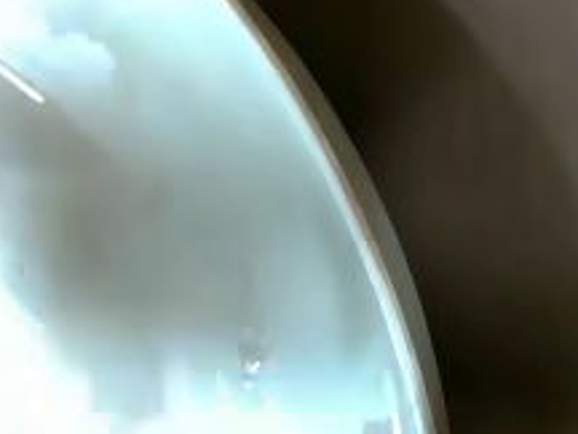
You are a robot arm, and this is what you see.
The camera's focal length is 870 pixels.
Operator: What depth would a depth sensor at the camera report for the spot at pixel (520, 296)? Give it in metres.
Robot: 0.10 meters
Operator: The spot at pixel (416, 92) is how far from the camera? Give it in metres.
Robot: 0.10 meters
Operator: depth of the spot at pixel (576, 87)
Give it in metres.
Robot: 0.09 meters
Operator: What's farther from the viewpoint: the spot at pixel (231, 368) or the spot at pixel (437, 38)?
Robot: the spot at pixel (231, 368)
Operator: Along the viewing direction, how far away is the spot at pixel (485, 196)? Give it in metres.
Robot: 0.10 meters
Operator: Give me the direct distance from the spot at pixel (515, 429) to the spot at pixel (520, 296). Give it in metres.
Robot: 0.02 meters
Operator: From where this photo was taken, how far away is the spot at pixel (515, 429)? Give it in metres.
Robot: 0.10 meters
